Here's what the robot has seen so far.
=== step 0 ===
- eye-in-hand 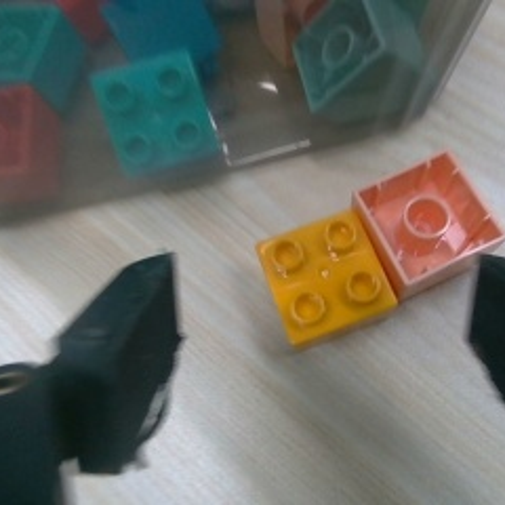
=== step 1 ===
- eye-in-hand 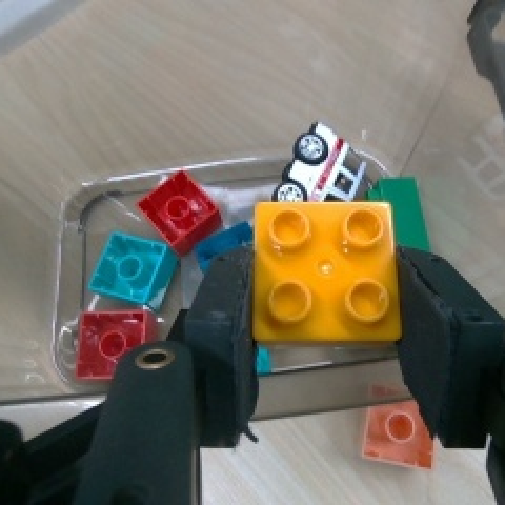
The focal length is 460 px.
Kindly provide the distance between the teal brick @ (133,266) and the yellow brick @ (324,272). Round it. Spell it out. Sixteen centimetres.
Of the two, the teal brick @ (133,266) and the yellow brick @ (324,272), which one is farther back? The teal brick.
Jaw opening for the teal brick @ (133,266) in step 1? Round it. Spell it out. Four centimetres.
